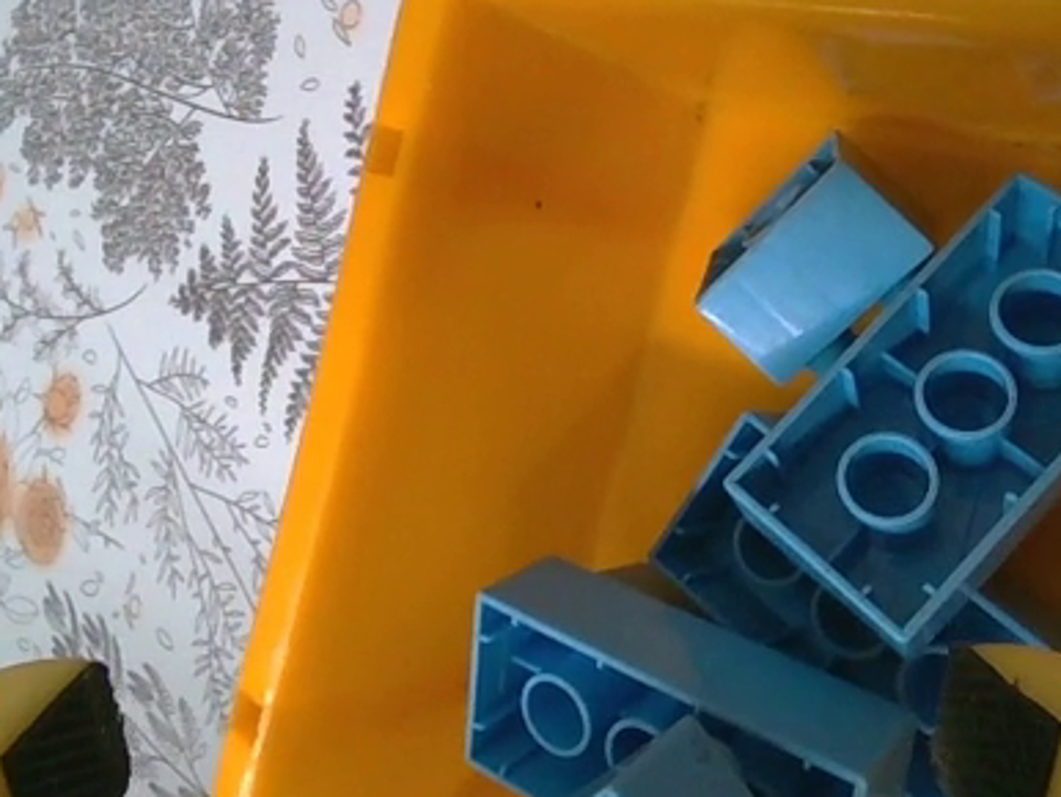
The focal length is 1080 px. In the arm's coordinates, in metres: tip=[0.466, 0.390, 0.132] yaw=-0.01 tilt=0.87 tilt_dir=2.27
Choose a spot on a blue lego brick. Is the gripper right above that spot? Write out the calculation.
Blue lego brick: pixel (823, 251)
Spot straight below the gripper: (872, 607)
Offset right in the picture ≈ 0.000 m
Offset up in the picture ≈ 0.053 m
Picture right, in the arm's axes = (cos(yaw), sin(yaw)) = (cos(-0.01), sin(-0.01)) = (1.000, -0.010)
Picture up, in the arm's axes = (-sin(yaw), cos(yaw)) = (0.010, 1.000)
Move = offset right * picture right + offset up * picture up = 0.000 * (1.000, -0.010) + 0.053 * (0.010, 1.000) = (0.001, 0.053) m
Goal = tip + move = (0.466, 0.390) + (0.001, 0.053) = (0.467, 0.443) m
Distance to move = sqrt(0.001^2 + 0.053^2) = 0.053 m
Lined up (within 0.02 m)? 0.053 >= 0.02, so no
